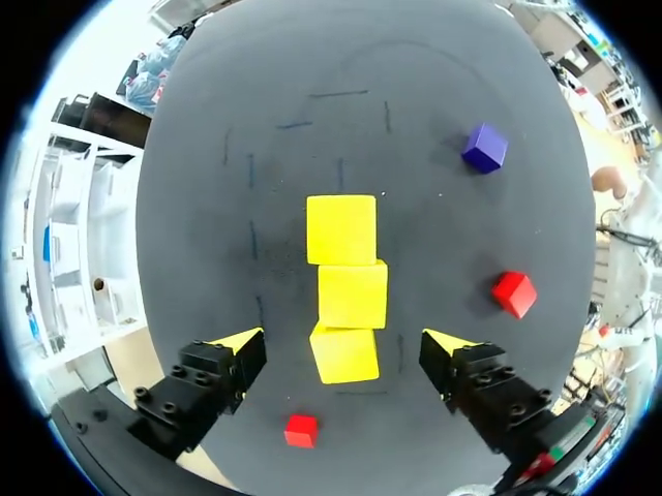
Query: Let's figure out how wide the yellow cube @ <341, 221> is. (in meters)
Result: 0.030
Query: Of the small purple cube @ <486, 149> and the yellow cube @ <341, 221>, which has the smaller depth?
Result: yellow cube
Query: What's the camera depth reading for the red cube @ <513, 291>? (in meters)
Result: 0.143
